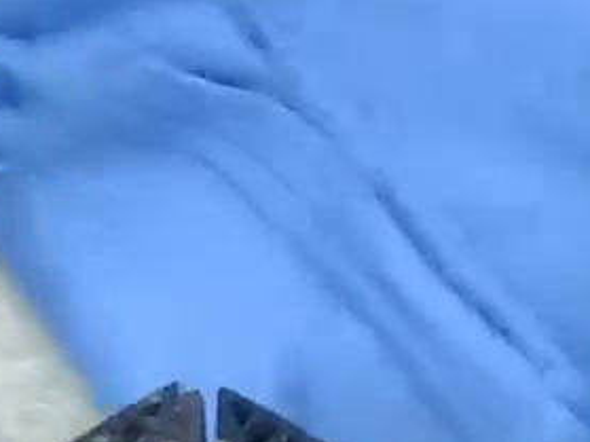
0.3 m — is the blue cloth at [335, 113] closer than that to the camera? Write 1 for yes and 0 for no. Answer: 1
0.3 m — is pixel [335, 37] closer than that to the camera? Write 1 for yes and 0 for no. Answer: 1
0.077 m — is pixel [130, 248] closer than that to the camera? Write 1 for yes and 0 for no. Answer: 0
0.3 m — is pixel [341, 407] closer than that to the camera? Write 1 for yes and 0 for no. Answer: 1
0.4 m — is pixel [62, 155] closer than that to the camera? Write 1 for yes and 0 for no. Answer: 1
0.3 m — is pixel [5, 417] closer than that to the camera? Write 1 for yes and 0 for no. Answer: 1
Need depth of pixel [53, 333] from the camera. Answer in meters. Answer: 0.180 m.
